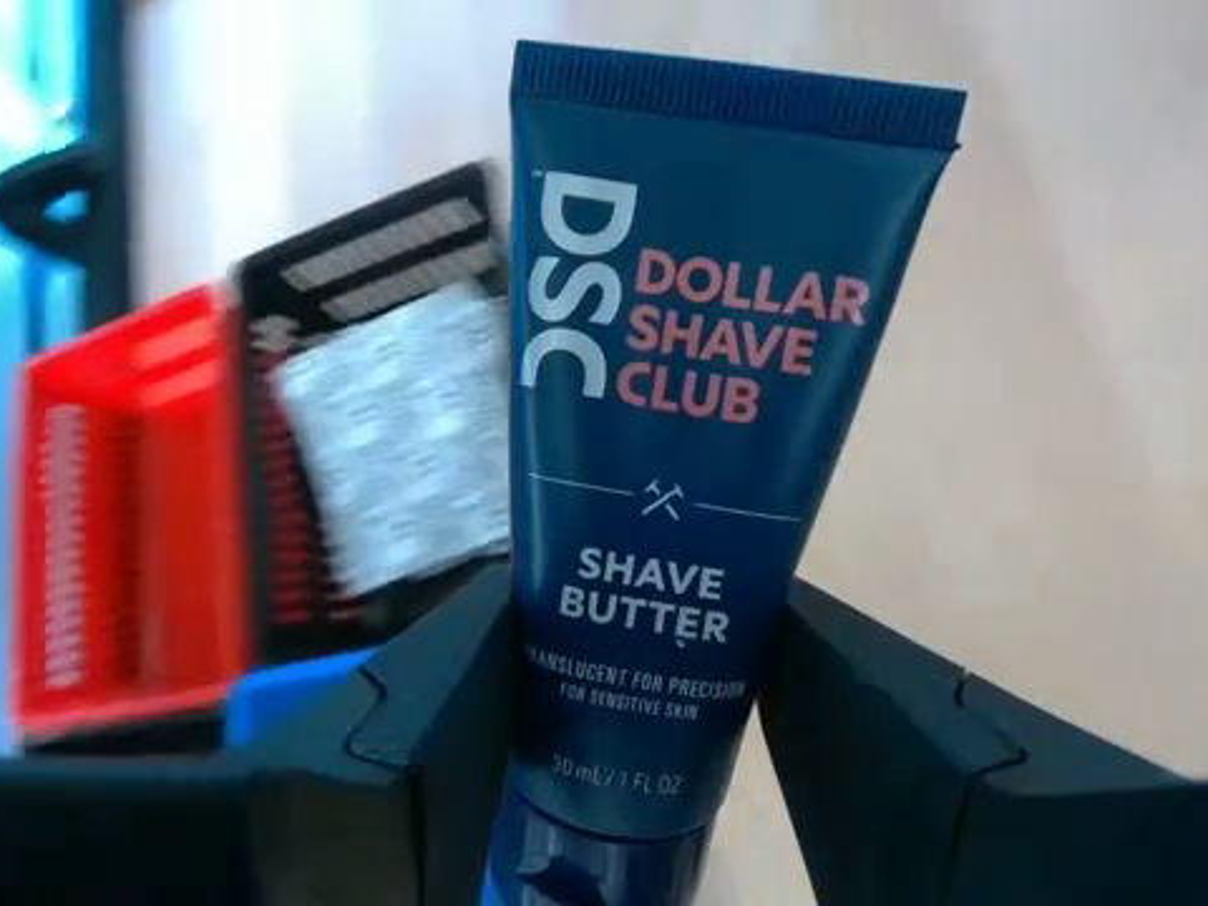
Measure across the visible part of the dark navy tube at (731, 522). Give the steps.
Physical size ≈ 7.7 cm
Endpoints: (728, 781), (737, 64)
Size in pixels = √((737 - 728)² + (781 - 64)²) = 717 px
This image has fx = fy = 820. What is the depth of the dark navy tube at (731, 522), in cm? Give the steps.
Depth = focal length × physical size / size in pixels = 820 × 7.7 / 717 = 8.8 cm
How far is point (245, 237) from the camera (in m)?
0.383
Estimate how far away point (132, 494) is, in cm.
36.8
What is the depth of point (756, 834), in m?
0.246
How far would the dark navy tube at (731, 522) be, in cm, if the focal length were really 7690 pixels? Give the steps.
Depth = focal length × physical size / size in pixels = 7690 × 7.7 / 717 = 82.6 cm
